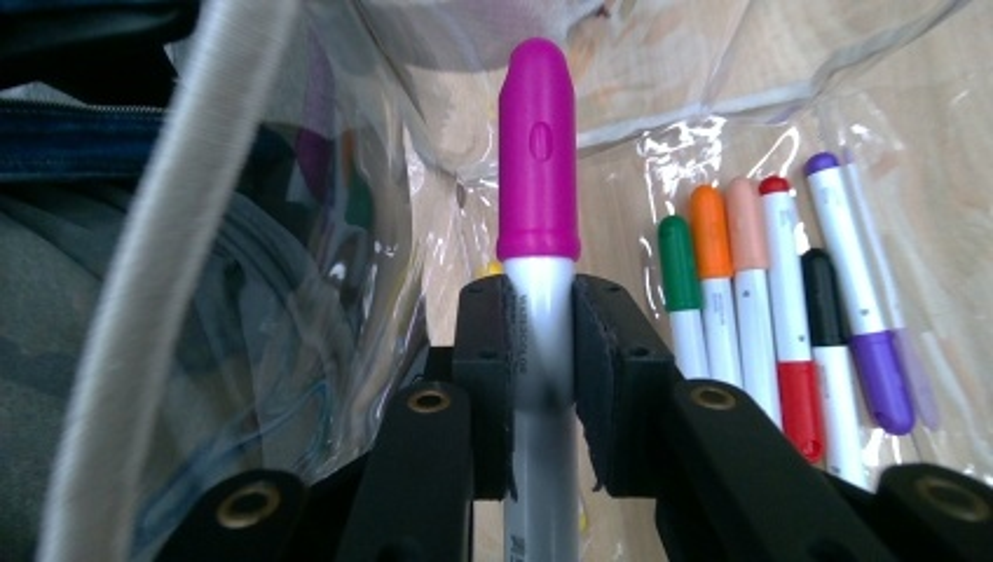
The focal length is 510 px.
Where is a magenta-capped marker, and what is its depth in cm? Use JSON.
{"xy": [539, 232], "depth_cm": 11.0}
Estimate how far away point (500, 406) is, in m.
0.078
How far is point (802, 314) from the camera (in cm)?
23.7
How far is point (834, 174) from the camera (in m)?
0.244
